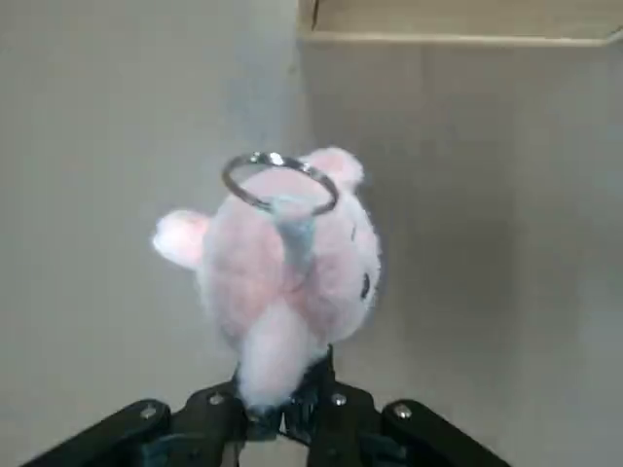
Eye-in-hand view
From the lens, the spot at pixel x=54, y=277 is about 379 millimeters away.
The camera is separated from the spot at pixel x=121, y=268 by 384 millimeters.
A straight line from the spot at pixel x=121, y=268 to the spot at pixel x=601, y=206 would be 520 millimeters long.
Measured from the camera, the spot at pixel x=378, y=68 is 390 millimeters away.
